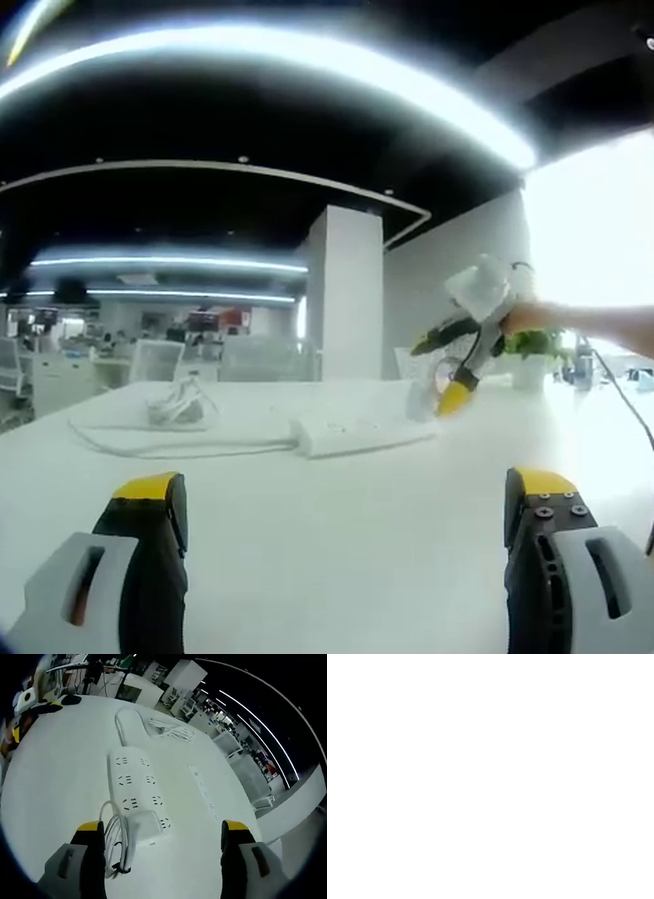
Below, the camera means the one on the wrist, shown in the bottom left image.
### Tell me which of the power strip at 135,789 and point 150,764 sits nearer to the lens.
The power strip at 135,789.

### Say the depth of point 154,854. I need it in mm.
161 mm.

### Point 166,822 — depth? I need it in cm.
18.1 cm.

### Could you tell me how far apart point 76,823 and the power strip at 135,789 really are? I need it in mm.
126 mm.

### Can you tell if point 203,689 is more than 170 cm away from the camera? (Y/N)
Y.

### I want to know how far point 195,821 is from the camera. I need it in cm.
25.8 cm.

